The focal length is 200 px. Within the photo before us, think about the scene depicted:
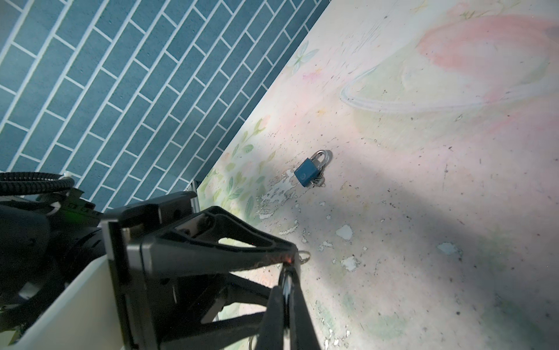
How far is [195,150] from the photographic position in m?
0.66

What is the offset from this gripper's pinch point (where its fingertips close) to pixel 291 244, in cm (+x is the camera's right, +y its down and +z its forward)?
(0.6, -1.4, 3.3)

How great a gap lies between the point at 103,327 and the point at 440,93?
364 mm

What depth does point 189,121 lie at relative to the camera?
60.9 centimetres

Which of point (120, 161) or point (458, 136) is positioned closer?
point (458, 136)

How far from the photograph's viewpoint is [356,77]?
0.36 metres

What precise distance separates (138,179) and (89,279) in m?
0.64

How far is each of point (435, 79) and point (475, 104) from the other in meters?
0.07

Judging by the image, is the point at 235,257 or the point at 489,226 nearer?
the point at 235,257

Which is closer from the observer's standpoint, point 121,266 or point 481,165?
point 121,266

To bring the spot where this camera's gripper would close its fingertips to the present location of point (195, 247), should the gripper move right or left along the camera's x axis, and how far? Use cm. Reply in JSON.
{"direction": "left", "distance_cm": 4.7}

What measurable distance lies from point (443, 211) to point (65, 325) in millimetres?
271

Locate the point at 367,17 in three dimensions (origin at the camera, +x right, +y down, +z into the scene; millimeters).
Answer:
(176, -330, 419)

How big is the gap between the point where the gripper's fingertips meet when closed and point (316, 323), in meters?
0.17

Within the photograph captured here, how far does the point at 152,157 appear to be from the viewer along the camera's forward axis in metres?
0.61

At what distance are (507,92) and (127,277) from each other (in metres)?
0.35

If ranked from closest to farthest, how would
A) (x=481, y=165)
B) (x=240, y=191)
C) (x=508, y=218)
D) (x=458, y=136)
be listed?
(x=508, y=218), (x=481, y=165), (x=458, y=136), (x=240, y=191)

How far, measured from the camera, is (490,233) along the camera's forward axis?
0.542ft

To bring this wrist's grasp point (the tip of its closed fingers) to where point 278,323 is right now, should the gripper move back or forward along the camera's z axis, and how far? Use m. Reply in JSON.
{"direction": "back", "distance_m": 0.024}

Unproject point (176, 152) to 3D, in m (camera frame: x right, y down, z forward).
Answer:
(-0.348, -0.091, 0.633)

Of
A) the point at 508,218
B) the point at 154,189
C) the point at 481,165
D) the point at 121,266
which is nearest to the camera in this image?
the point at 121,266

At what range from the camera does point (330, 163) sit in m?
0.31

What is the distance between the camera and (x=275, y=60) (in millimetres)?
640

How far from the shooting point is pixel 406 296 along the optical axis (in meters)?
0.18

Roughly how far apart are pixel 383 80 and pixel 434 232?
233 millimetres

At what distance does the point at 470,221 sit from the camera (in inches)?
6.95

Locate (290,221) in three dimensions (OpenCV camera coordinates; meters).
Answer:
(0.010, 0.058, 0.318)
